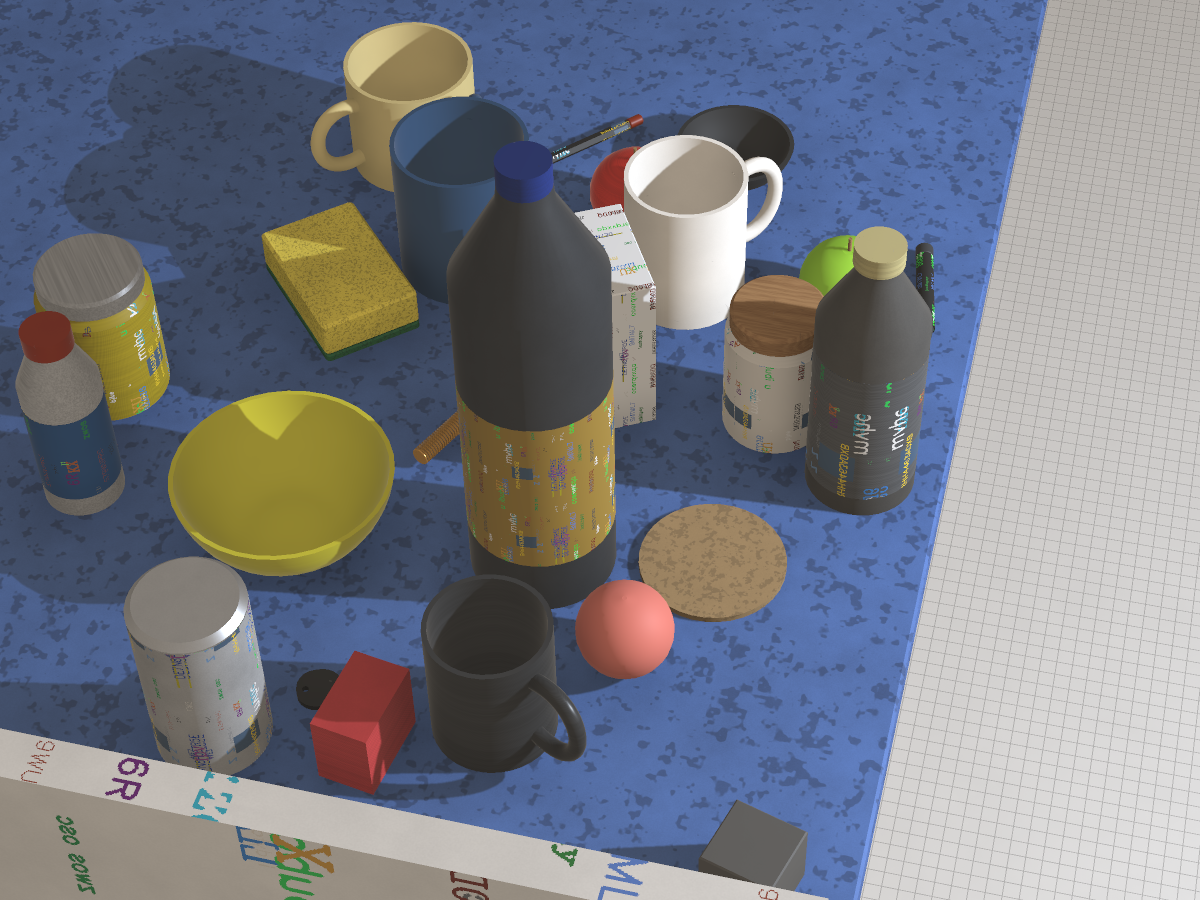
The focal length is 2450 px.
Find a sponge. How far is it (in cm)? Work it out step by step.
Pixel: (340, 281)
Edges: (294, 310), (386, 250)
Apparent size = √((386 - 294)² + (310 - 250)²) = 110 px
Actual size ≈ 7.3 cm
Depth = focal length · actual size / apparent size = 2450 · 7.3 / 110 = 162.6 cm
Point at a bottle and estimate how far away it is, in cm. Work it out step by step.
Pixel: (535, 385)
Edges: (455, 379), (612, 370)
Apparent size = √((612 - 455)² + (379 - 370)²) = 157 px
Actual size ≈ 8.5 cm
Depth = focal length · actual size / apparent size = 2450 · 8.5 / 157 = 132.6 cm
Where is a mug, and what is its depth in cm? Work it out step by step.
Pixel: (500, 703)
Edges: (484, 575), (514, 769)
Apparent size = √((514 - 484)² + (769 - 575)²) = 196 px
Actual size ≈ 11.0 cm
Depth = focal length · actual size / apparent size = 2450 · 11.0 / 196 = 137.5 cm
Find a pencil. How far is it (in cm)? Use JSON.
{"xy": [597, 138], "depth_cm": 172.3}
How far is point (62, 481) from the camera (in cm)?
148.0
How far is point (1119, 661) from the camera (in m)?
2.326
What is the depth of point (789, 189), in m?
1.693
